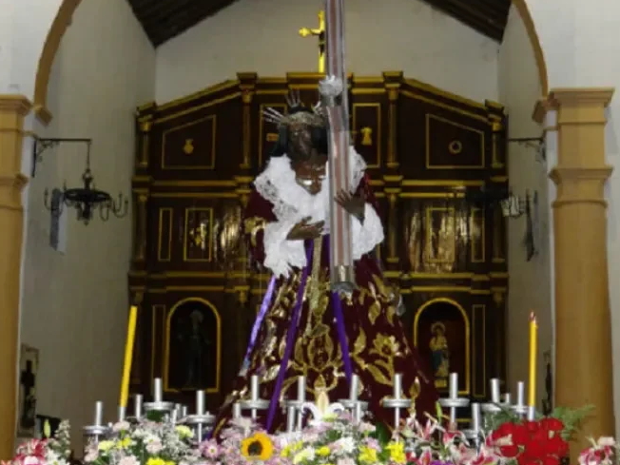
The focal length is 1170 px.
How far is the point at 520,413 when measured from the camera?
3824 mm

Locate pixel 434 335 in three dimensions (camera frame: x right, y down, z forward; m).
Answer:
(1.35, 1.11, 12.70)

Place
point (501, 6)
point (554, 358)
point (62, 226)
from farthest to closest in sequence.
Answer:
point (501, 6) > point (62, 226) > point (554, 358)

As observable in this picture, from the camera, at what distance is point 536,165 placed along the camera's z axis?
10.6 m

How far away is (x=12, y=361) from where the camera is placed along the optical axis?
7467 mm

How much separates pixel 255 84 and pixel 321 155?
6968 millimetres

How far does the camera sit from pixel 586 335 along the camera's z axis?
24.1ft

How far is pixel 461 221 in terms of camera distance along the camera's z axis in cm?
1289

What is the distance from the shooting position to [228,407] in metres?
5.75

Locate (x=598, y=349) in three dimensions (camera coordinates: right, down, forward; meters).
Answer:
(1.81, 0.73, 7.32)

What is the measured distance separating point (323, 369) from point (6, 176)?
279 cm

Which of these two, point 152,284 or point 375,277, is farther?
point 152,284

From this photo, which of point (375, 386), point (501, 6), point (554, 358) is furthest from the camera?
point (501, 6)

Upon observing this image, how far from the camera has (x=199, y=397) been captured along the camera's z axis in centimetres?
405

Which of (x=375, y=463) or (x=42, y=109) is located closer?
(x=375, y=463)

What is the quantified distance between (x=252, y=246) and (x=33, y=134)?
7.08ft

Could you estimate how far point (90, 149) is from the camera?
11.2 m

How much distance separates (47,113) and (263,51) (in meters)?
6.16

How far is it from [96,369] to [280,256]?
582cm

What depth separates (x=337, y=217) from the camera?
16.6 feet

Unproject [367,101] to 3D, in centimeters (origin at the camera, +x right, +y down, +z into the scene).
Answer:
(64, -146, 1305)

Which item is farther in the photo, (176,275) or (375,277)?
(176,275)

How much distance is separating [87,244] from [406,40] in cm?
479
